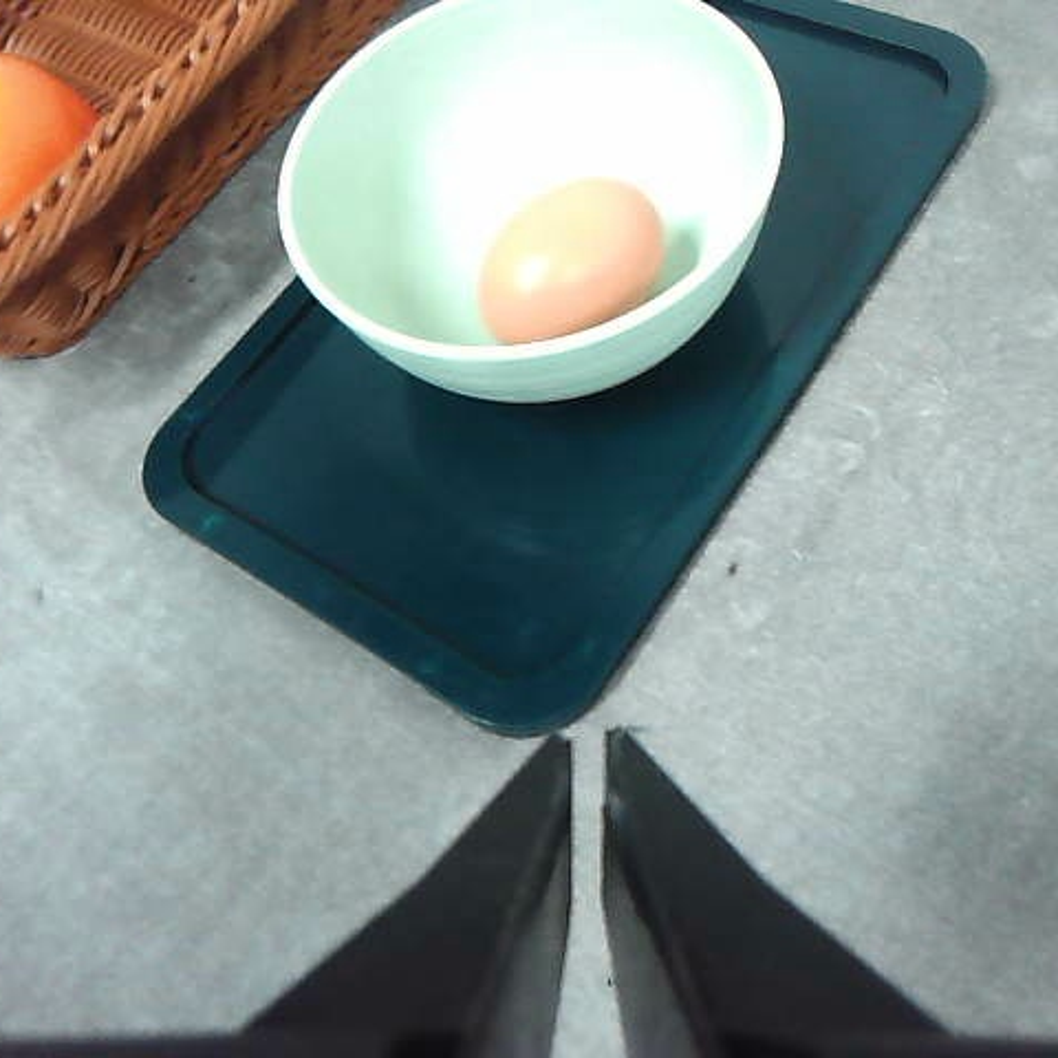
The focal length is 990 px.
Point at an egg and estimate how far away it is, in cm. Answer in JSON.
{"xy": [574, 263], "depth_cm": 26.7}
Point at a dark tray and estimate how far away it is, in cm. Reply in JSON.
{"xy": [494, 545], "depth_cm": 27.9}
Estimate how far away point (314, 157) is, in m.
0.269
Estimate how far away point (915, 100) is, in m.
0.323
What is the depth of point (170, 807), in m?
0.265
